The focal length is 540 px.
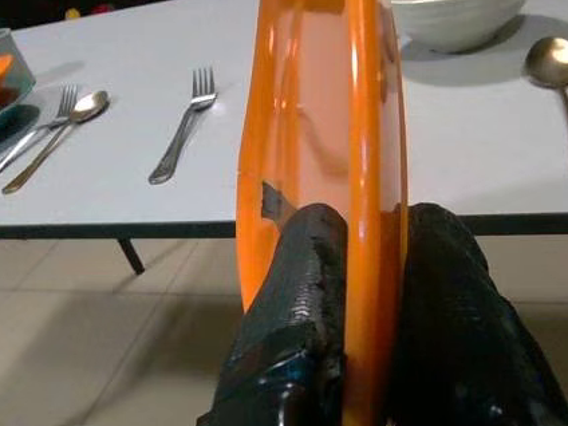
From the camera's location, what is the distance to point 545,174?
12.14 inches

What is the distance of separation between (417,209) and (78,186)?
43.7 centimetres

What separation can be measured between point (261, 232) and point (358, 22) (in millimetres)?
161

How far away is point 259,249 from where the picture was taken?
0.718 feet

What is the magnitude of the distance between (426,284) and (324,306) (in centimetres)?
1.3

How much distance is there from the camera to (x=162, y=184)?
435 millimetres

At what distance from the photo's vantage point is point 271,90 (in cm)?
19.9

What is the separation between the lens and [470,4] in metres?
0.410

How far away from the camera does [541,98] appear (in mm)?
371

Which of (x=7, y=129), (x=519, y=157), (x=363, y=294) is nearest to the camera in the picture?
(x=363, y=294)

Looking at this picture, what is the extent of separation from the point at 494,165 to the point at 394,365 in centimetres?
29.3

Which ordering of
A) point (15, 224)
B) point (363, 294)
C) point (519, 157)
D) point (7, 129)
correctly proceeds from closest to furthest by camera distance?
point (363, 294) → point (519, 157) → point (15, 224) → point (7, 129)

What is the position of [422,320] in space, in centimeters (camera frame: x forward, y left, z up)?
(6.4, -1.6, -1.3)

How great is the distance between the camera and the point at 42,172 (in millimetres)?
521

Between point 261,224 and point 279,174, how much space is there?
0.029 metres

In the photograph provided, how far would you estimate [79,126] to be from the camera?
0.591 meters

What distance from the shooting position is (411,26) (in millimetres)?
448

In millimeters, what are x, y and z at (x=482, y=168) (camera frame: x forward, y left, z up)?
(331, -125, 28)

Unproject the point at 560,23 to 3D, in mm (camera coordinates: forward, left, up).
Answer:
(462, -250, 171)

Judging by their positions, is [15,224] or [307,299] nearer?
[307,299]

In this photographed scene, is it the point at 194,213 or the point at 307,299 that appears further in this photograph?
the point at 194,213

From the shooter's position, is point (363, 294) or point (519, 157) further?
point (519, 157)
